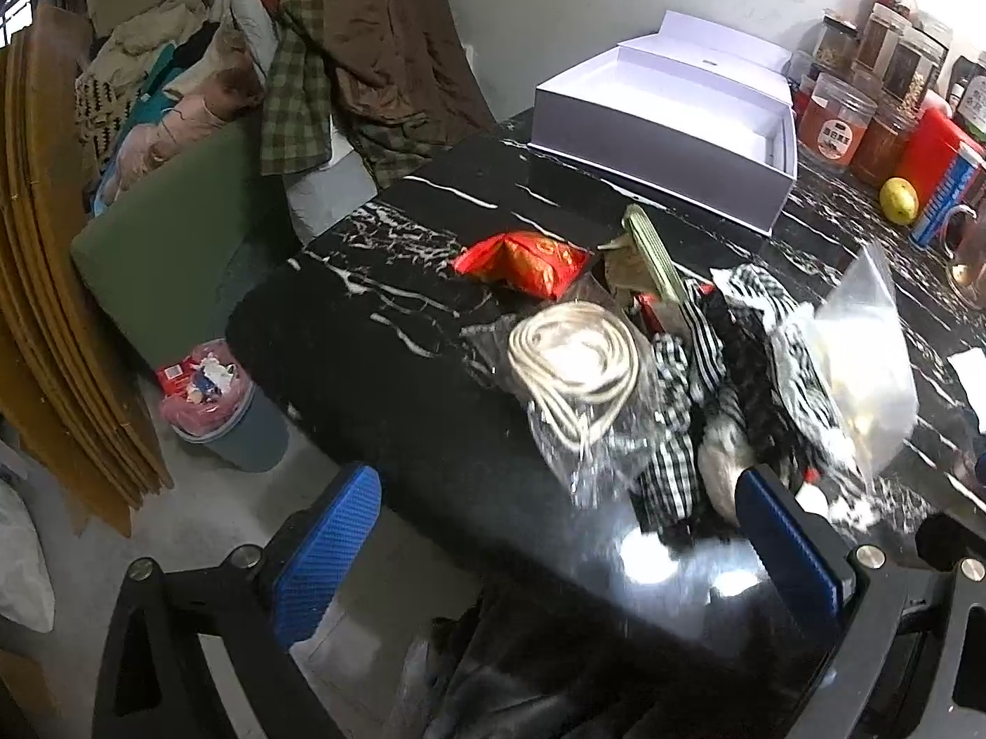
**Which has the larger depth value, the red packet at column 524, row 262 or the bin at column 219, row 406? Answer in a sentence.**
My answer is the bin.

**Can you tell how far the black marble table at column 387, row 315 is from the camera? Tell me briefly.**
9.2 inches, roughly.

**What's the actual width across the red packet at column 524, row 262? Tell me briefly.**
Just about 1.3 inches.

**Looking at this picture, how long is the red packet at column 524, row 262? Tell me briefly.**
2.5 inches.

